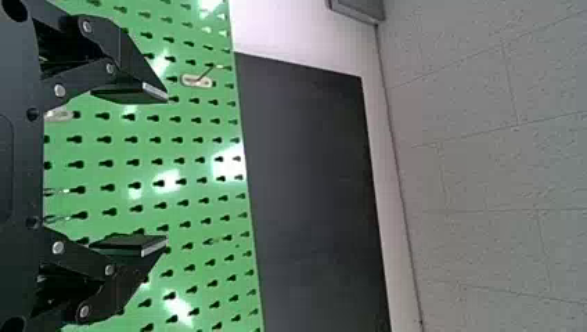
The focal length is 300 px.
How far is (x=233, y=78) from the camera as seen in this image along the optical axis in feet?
2.662

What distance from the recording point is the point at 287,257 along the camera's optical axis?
92.0cm

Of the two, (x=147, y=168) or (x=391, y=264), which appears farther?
(x=391, y=264)

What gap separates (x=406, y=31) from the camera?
4.361 ft

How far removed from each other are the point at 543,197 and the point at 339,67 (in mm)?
863

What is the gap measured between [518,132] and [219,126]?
100.3 centimetres

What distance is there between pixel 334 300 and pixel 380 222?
0.408 metres

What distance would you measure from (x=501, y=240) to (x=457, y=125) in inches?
18.05

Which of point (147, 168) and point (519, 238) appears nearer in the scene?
point (147, 168)

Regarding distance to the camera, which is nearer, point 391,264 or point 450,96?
point 450,96

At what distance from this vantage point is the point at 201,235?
70.4cm

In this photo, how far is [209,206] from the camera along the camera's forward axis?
725 mm

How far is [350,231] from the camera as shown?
109.8 cm

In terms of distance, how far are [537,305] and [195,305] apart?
1119 millimetres

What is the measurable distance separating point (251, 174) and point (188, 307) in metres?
0.376

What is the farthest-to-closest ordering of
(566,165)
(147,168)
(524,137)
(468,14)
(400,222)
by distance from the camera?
(400,222) → (468,14) → (524,137) → (566,165) → (147,168)

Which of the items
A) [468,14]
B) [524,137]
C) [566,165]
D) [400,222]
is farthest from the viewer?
[400,222]

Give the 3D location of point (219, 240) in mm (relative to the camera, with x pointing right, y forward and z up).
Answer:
(-180, 728, -176)

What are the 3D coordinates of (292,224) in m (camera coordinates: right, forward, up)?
(-0.001, 0.947, -0.180)

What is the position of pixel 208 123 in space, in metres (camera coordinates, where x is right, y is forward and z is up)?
(-0.212, 0.748, 0.111)

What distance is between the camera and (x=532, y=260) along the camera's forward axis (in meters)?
1.015

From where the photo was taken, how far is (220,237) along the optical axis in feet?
2.398

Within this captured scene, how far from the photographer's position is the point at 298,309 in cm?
92.2
